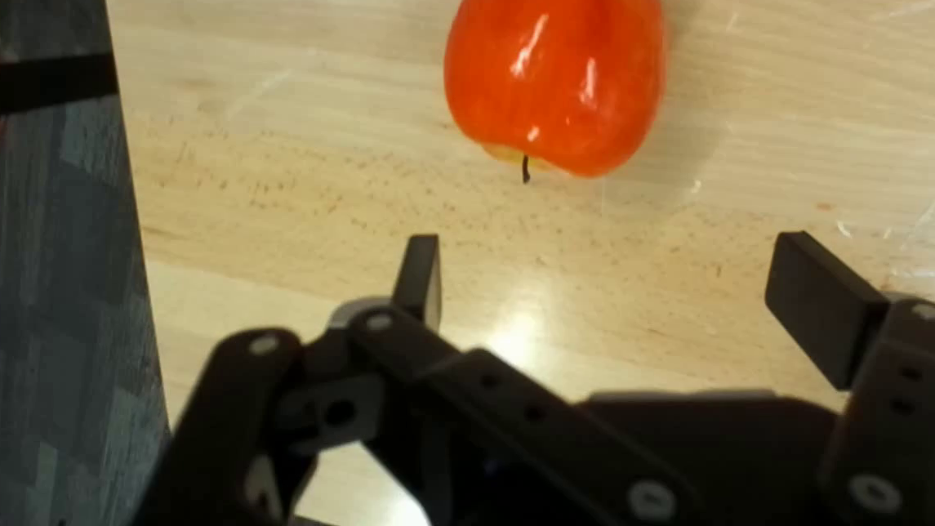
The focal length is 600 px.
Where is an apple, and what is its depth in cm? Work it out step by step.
Pixel: (556, 57)
Opposite edges: (443, 60), (665, 60)
Span in the image = 665 − 443 = 222 px
True span ≈ 7.3 cm
Depth = focal length × true span / span in the image = 600 × 7.3 / 222 = 19.7 cm
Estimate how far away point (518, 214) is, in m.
0.280
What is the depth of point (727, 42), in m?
0.235
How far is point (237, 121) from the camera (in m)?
0.300
